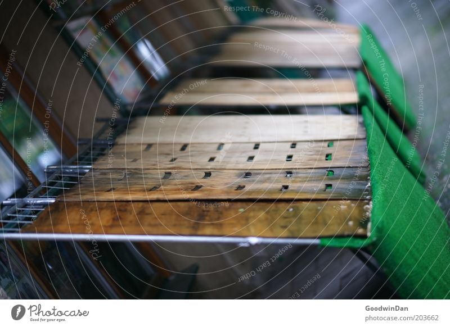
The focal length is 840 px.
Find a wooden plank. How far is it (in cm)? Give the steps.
Pixel: (207, 219)
Edge pixels: (24, 228), (367, 217)
Apparent size = sqrt((367 - 24)**2 + (228 - 217)**2) = 343 px
Physical size ~ 75.0 cm
Depth = focal length * physical size / apparent size = 840 * 75.0 / 343 = 183.7 cm
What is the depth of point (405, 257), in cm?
180.1
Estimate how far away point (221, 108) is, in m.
2.552
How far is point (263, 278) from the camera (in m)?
2.382
